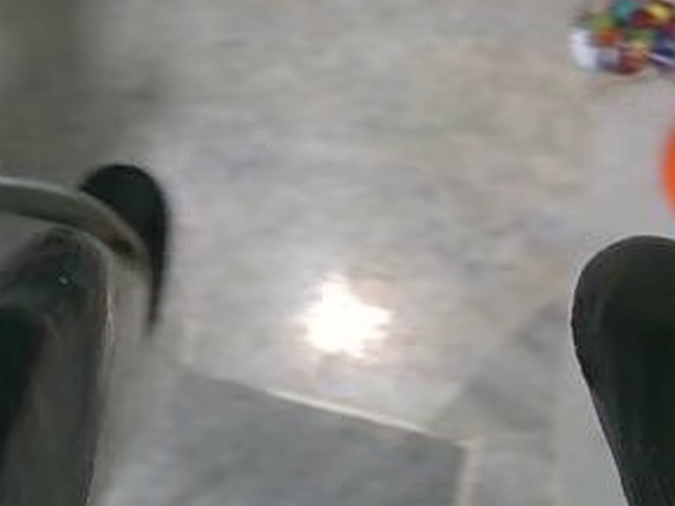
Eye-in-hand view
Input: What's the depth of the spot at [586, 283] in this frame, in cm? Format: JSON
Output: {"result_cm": 10.4}
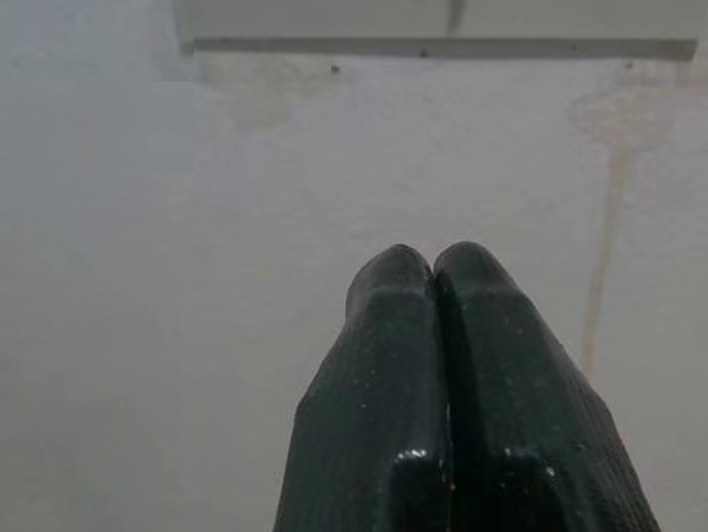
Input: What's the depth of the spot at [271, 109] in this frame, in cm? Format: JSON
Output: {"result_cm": 39.8}
